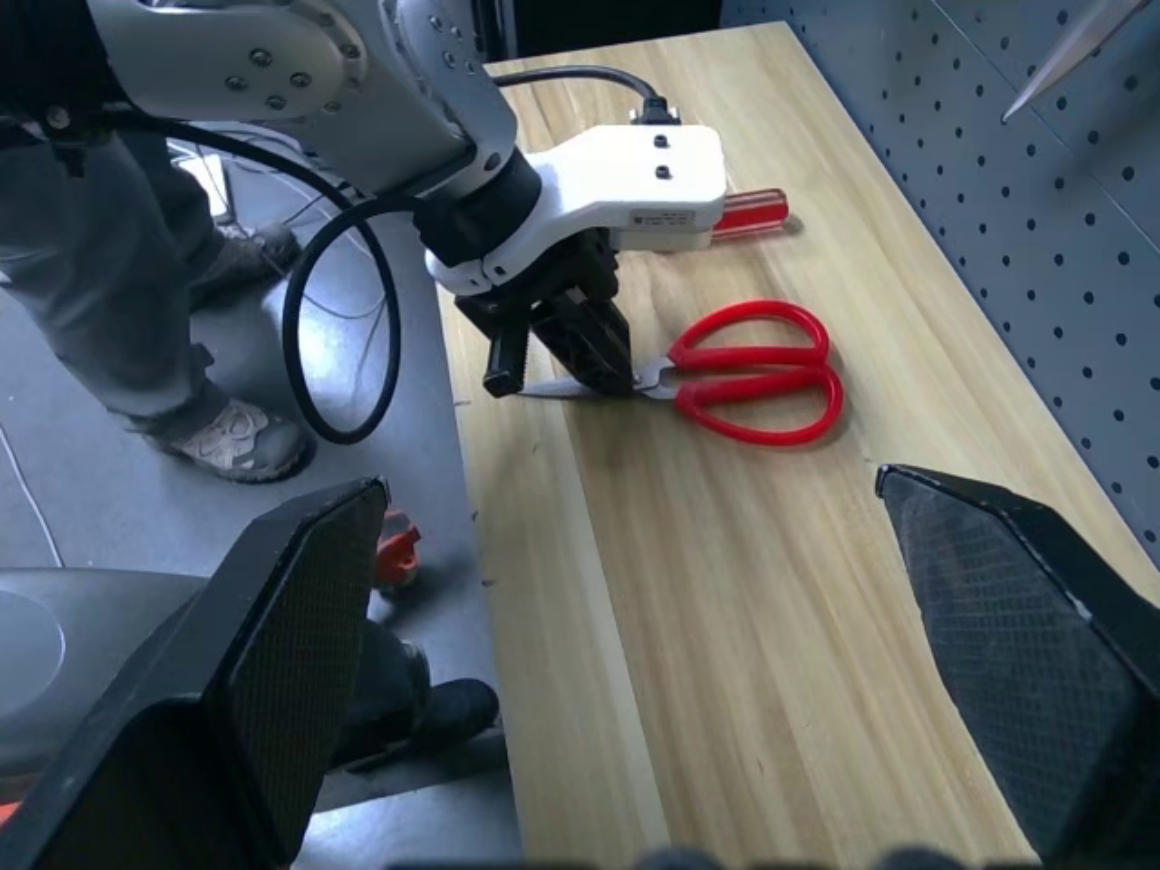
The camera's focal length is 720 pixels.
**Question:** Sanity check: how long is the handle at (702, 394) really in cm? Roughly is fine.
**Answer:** Maybe 7 centimetres.

